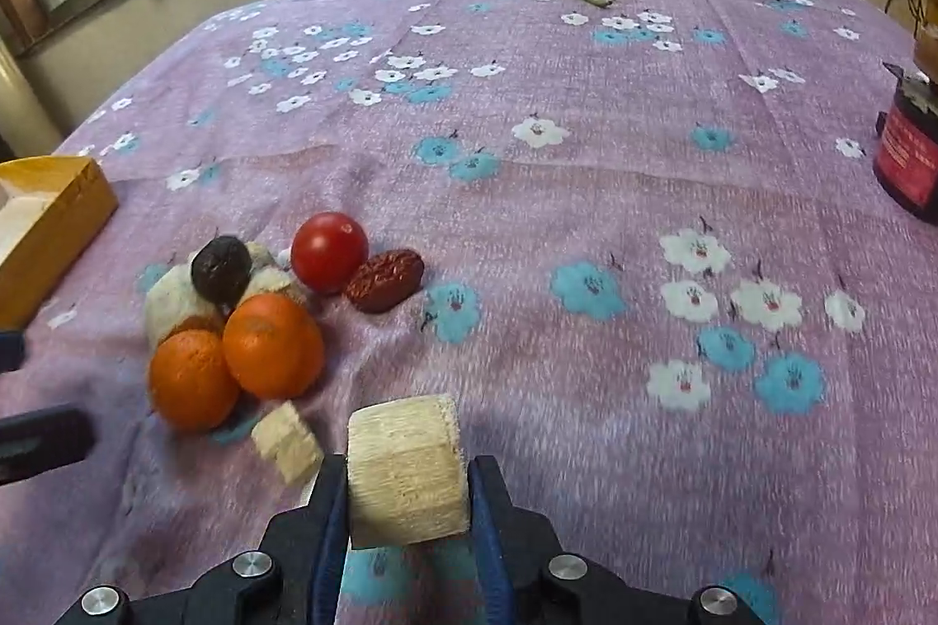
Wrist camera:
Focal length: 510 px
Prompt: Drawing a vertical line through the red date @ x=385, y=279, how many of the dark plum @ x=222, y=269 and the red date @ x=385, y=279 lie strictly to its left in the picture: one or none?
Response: one

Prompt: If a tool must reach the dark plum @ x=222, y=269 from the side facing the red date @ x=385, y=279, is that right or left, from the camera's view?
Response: right

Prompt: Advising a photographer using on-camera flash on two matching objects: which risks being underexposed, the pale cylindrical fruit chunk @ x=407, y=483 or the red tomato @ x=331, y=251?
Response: the red tomato

